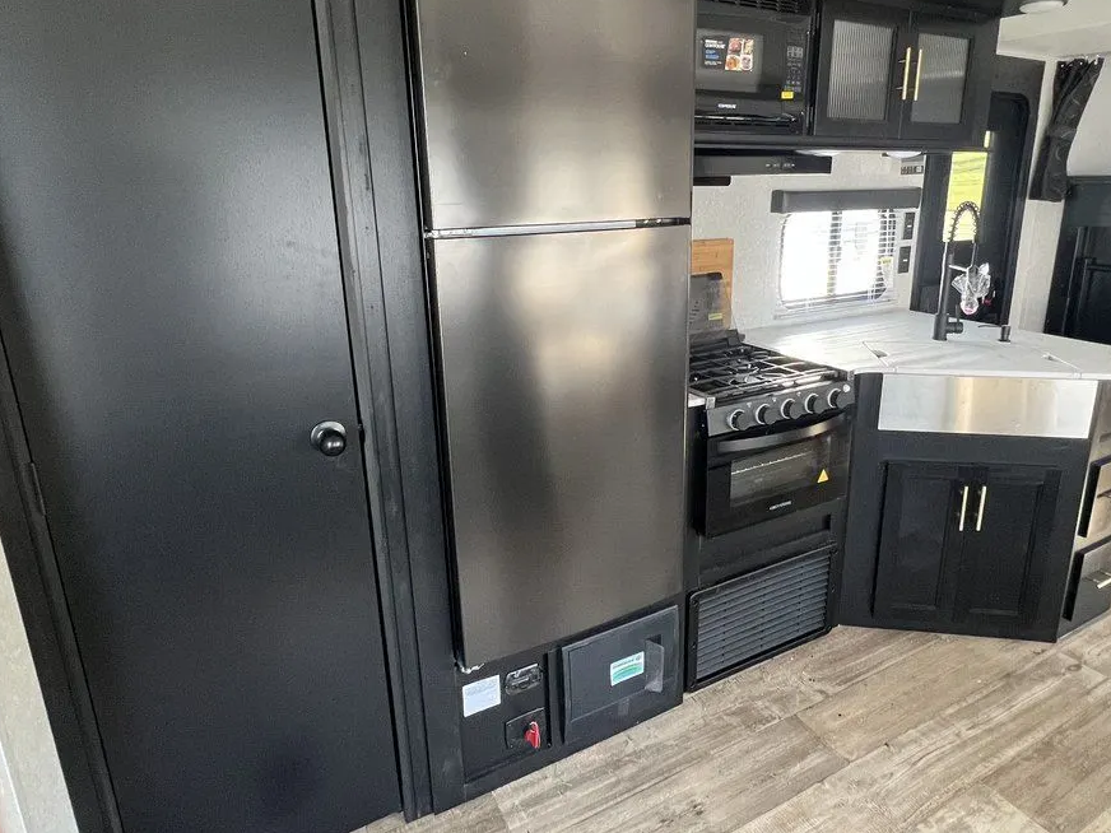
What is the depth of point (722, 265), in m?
2.672
